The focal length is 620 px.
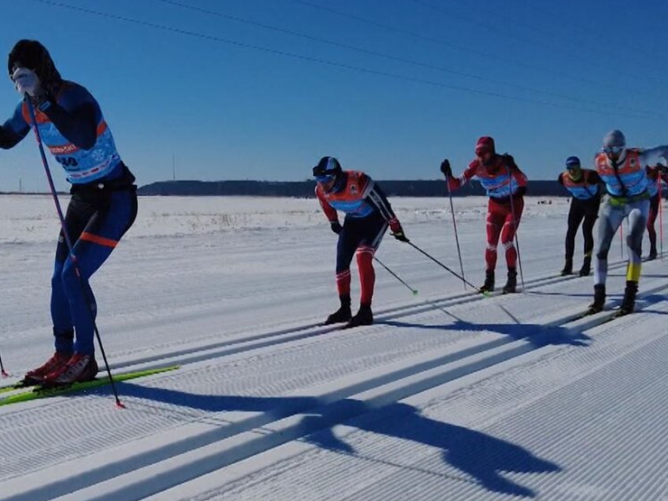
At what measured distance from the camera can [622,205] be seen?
6.43 meters

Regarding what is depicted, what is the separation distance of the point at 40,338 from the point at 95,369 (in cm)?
171

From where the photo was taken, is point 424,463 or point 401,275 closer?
point 424,463

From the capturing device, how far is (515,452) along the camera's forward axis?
8.64ft

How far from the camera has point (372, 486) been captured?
235cm

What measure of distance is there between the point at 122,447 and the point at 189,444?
0.89 ft

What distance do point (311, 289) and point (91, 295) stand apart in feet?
13.8

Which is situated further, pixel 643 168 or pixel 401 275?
pixel 401 275

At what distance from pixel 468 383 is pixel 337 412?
0.90 metres

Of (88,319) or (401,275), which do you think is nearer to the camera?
(88,319)

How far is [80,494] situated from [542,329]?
149 inches

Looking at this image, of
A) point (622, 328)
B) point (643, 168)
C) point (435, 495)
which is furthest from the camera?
point (643, 168)

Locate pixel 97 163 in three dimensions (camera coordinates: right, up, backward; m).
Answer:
(-1.34, 0.49, -3.61)

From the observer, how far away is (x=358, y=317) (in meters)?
5.49

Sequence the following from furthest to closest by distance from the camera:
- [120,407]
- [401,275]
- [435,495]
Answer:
[401,275], [120,407], [435,495]

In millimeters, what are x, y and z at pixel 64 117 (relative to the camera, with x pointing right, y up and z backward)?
(-1342, 663, -3180)

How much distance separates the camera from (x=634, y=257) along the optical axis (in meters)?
6.40

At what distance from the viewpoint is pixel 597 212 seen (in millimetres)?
10088

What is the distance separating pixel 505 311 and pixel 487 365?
2.04 meters

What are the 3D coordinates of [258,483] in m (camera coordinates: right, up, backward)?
(-0.28, -0.88, -2.38)

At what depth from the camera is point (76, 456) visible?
103 inches

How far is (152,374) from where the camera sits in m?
3.89

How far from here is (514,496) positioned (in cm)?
226
